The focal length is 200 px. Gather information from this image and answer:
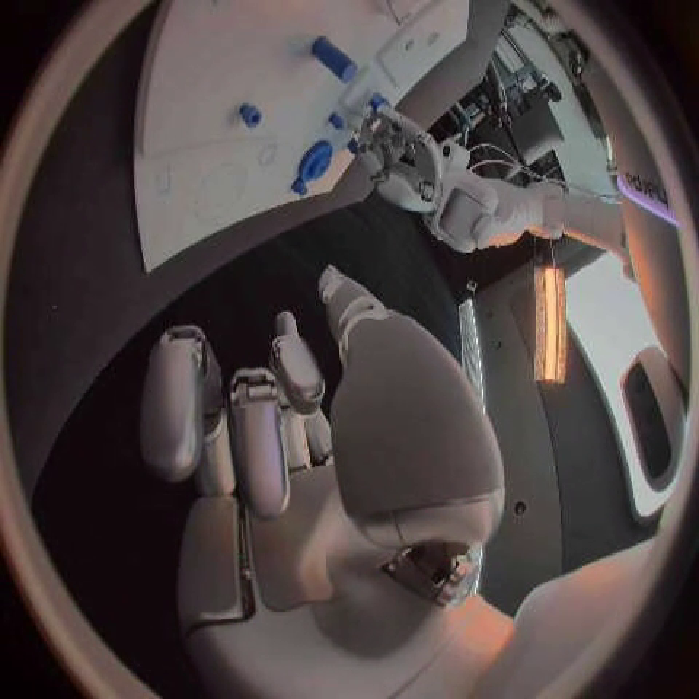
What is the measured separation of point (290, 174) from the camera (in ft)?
0.766

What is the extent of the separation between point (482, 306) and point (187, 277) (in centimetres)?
311.6

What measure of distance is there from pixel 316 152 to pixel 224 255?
189 millimetres

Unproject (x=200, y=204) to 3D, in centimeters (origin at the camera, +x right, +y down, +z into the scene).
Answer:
(-14.3, -11.5, 14.5)

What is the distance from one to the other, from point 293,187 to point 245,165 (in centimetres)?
11.9

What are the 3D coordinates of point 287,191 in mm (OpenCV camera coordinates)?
(-89, -200, 266)

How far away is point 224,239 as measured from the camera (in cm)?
24.2

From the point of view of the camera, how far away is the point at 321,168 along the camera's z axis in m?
0.248

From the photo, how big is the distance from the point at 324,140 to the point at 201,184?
0.180 metres

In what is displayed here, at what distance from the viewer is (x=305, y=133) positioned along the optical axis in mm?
181

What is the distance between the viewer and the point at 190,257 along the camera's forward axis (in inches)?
7.76

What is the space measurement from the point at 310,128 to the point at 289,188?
0.094 m

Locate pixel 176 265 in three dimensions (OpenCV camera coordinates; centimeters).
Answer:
(-20.7, -8.3, 18.3)

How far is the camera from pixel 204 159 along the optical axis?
0.110 metres

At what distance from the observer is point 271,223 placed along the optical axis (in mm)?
326

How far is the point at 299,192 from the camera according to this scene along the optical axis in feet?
0.886

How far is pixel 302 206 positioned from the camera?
369mm

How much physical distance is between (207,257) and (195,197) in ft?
0.374
